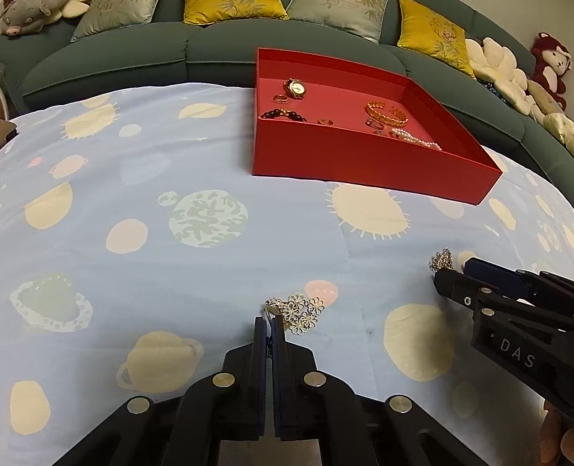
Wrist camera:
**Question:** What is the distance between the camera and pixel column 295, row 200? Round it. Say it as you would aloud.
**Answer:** twenty centimetres

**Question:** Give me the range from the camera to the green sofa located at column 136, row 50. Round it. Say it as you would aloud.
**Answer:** sixty-two centimetres

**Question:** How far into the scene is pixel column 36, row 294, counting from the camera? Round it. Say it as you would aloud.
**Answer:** eleven centimetres

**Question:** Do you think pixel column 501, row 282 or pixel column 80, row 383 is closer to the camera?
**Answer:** pixel column 80, row 383

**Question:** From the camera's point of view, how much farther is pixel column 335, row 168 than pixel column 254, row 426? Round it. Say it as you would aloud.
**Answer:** fourteen centimetres

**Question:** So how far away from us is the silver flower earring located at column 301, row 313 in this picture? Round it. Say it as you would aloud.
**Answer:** fourteen centimetres

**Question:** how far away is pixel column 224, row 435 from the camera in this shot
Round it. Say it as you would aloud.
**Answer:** six centimetres

